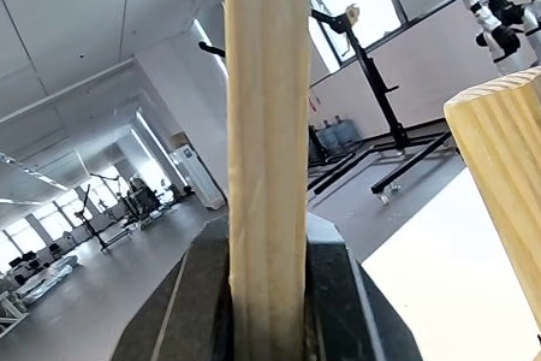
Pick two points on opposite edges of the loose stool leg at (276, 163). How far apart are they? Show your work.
Actual size: about 1.3 cm
Opposite edges: (227, 163), (305, 163)
Size in the image = 305 - 227 = 78 px
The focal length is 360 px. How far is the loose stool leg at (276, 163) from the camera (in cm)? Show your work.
Depth = focal length * actual size / size in the image = 360 * 1.3 / 78 = 6.0 cm
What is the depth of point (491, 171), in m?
0.142
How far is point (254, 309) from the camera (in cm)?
6.2
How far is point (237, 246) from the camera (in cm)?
6.1
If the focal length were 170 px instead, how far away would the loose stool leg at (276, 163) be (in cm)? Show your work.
Depth = focal length * actual size / size in the image = 170 * 1.3 / 78 = 2.8 cm
